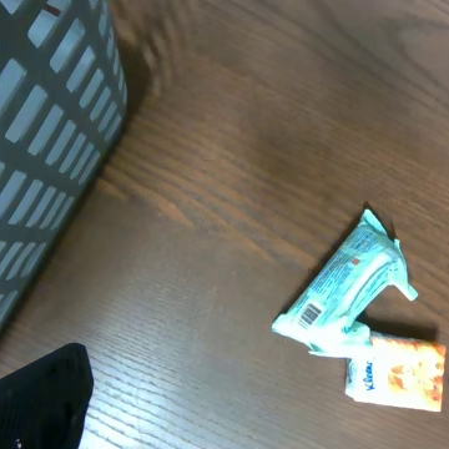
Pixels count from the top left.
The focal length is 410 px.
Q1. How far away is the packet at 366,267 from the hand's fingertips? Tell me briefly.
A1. It measures 9 inches.

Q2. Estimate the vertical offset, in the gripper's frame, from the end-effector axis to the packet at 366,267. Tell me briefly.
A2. It's 4 inches down.

